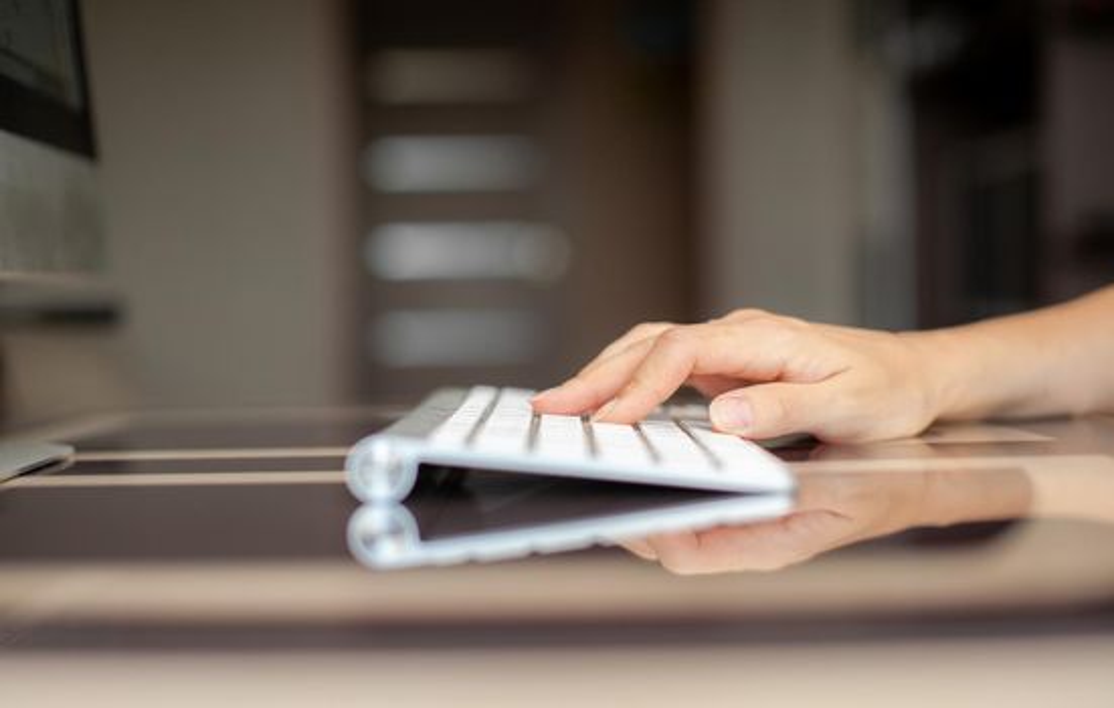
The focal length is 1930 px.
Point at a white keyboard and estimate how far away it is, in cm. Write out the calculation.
Pixel: (552, 448)
Edge pixels: (358, 444), (791, 476)
Apparent size = √((791 - 358)² + (476 - 444)²) = 434 px
Physical size ≈ 12.5 cm
Distance from the camera = focal length · physical size / apparent size = 1930 · 12.5 / 434 = 55.6 cm
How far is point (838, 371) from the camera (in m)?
0.677
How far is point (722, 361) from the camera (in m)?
0.676
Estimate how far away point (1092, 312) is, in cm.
77.1
